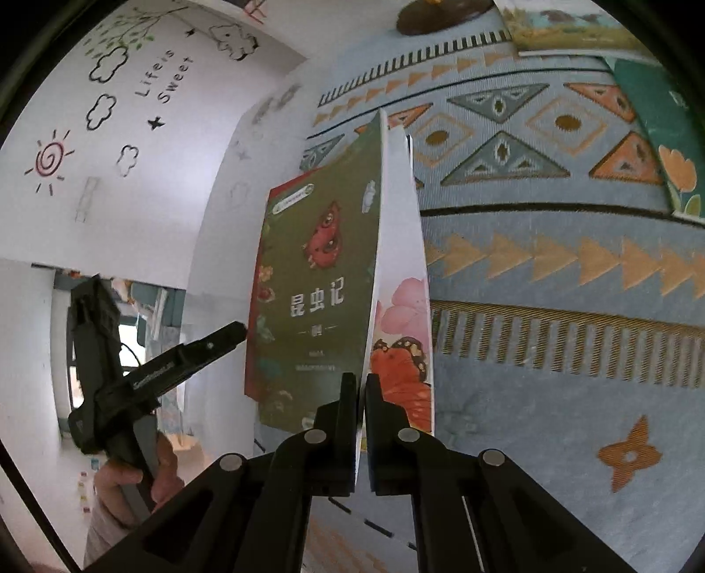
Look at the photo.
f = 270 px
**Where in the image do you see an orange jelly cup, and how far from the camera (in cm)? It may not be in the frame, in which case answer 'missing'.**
missing

**Of the patterned mat seen at (551, 247) and the surface at (217, 277), which lies nearer to the camera? It may not be in the frame, in which case answer 'missing'.**
the patterned mat seen at (551, 247)

